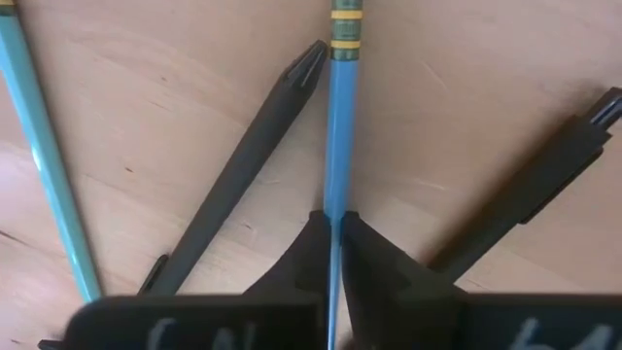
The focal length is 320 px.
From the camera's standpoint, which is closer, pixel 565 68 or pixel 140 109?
pixel 565 68

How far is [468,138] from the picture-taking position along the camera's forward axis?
89 millimetres

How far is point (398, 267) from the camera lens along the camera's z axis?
0.215 feet

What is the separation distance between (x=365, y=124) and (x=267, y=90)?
0.030m

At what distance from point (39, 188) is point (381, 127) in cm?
13.2

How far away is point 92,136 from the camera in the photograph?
0.107 metres

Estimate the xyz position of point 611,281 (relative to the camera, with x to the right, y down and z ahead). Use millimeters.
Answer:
(102, 37, 105)

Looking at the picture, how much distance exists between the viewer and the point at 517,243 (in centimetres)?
10.3

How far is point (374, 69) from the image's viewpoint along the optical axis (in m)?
0.084

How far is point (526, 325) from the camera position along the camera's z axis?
0.034m

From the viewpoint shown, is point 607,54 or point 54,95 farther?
point 54,95

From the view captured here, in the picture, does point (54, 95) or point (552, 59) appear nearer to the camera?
point (552, 59)

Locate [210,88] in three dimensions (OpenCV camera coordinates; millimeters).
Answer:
(-29, -25, 93)

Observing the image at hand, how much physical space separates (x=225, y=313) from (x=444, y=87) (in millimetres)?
77

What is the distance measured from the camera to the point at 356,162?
0.098m

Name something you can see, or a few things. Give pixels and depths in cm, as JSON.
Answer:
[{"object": "black pen", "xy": [239, 171], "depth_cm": 10.0}, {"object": "teal pencil", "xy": [341, 116], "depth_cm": 8.7}]

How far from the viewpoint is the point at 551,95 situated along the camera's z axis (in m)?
0.080
